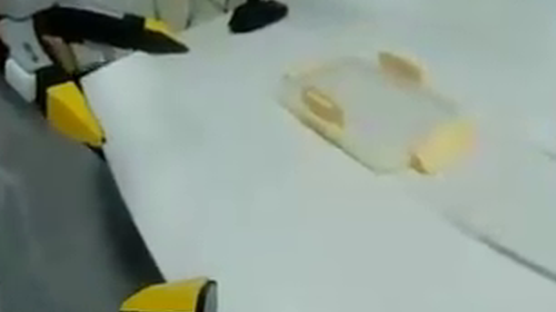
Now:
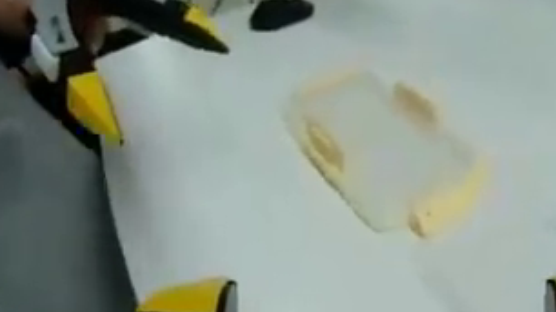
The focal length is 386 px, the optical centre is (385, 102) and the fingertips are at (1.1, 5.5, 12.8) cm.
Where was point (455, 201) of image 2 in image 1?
[448, 144]
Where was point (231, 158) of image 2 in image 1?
[232, 134]
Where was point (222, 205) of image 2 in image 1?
[230, 172]
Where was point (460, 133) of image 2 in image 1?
[444, 92]
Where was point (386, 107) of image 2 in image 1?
[373, 78]
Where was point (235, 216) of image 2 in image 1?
[244, 179]
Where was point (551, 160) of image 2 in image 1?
[531, 105]
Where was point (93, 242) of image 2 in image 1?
[104, 222]
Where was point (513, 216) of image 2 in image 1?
[504, 150]
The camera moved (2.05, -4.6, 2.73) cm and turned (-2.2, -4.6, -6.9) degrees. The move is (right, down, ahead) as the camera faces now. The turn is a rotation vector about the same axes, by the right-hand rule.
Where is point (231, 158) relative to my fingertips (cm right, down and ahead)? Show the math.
In image 1: (232, 134)
Lens distortion: small
With the camera's turn undone = (232, 134) rotated by (2.2, 4.6, 6.9) degrees = (265, 102)
Disparity in y = 102 - 158 = -56 px
Pixels from centre = 102 - 102 = 0 px
Depth = (focal length * move down - pixels from centre * move ahead) / disparity = (386 * (-4.6) - 0 * 2.73) / (-56) = (-1775.6 - 0) / (-56) = -1775.6 / (-56) = 31.7 cm
Right of the camera ≈ -13.5 cm
Down from the camera ≈ 4.9 cm
Offset = (right, down, depth) - fingertips = (-13.5, 4.9, 31.7) - (1.1, 5.5, 12.8) = (-14.6, -0.6, 18.9) cm
Between the fingers? no
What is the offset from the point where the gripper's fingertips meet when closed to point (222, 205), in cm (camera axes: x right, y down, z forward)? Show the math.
In image 1: (230, 172)
Lens distortion: too large to triangulate
Estimated depth ≈ 27.0 cm
Right of the camera ≈ -12.5 cm
Down from the camera ≈ 7.9 cm
Offset = (right, down, depth) - fingertips = (-12.5, 7.9, 27.0) - (1.1, 5.5, 12.8) = (-13.6, 2.4, 14.2) cm
Between the fingers? no
